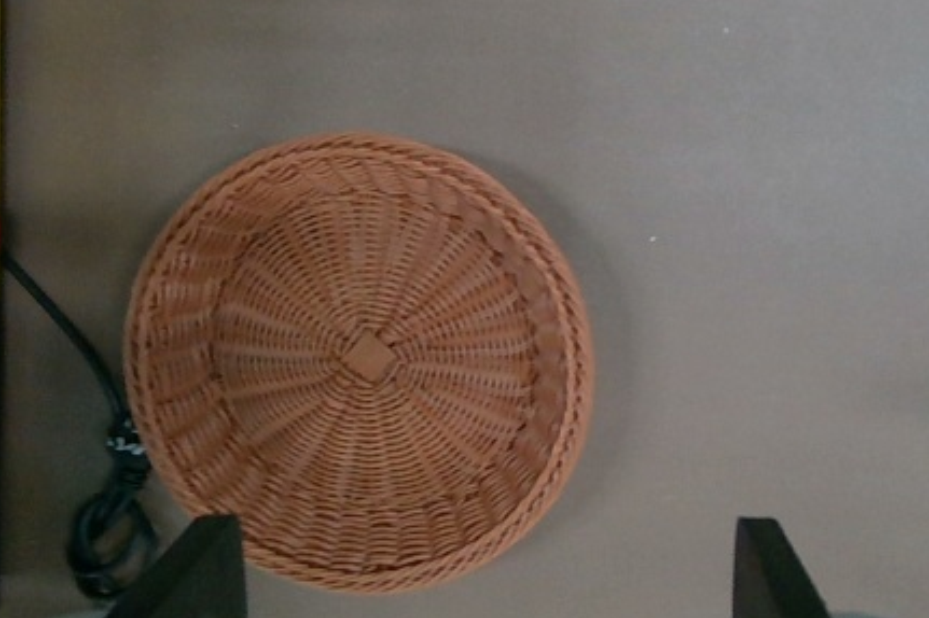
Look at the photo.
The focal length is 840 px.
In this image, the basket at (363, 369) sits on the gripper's left.
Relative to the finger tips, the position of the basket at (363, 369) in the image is higher.
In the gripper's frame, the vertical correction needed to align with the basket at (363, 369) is 8.3 cm down.
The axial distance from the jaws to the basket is 38.5 cm.
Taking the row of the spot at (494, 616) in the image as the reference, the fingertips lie above it.
